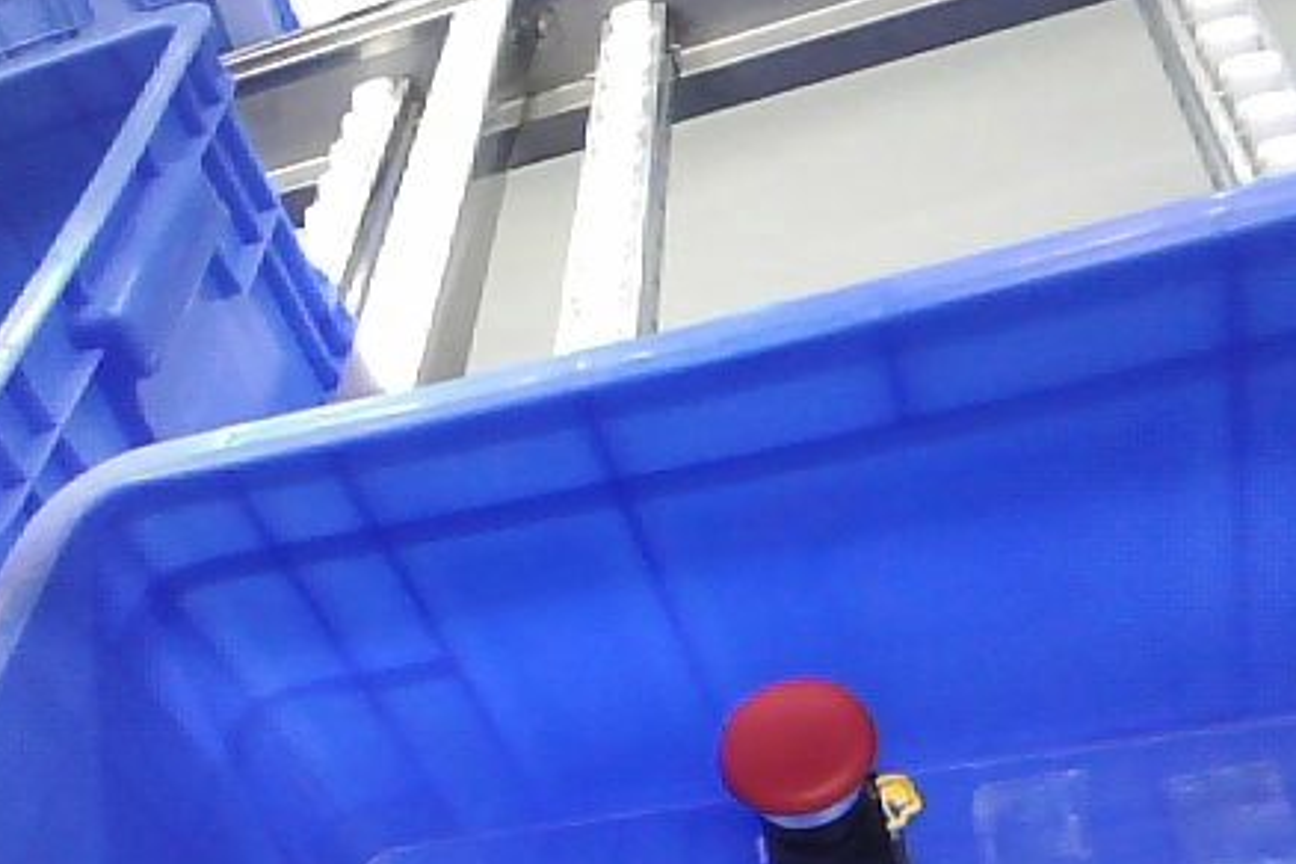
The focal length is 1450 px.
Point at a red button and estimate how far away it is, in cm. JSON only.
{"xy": [803, 741], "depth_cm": 34.9}
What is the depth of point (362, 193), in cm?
85.9
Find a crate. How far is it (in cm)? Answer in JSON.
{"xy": [1149, 507], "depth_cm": 34.9}
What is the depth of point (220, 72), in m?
0.611
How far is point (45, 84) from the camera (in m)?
0.626
